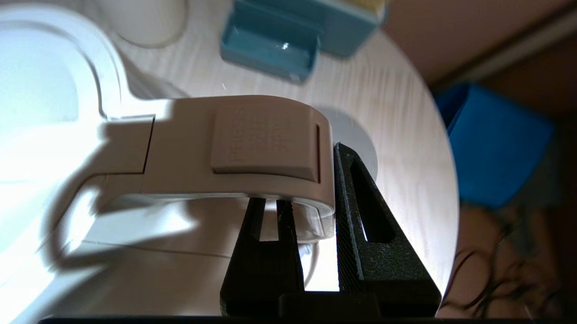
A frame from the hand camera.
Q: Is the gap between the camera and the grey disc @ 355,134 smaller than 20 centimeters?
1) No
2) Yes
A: 1
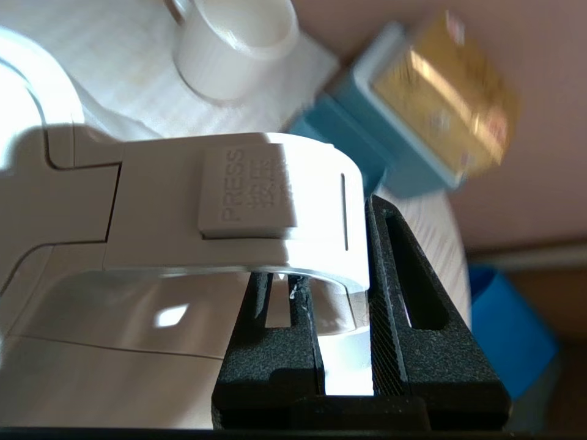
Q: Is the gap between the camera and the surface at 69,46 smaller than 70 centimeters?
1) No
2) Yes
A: 2
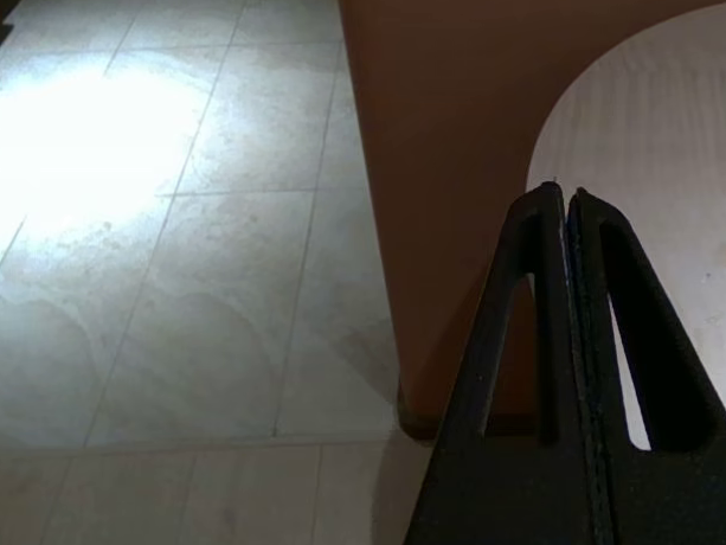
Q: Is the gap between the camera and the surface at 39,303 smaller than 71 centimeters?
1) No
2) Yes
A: 1
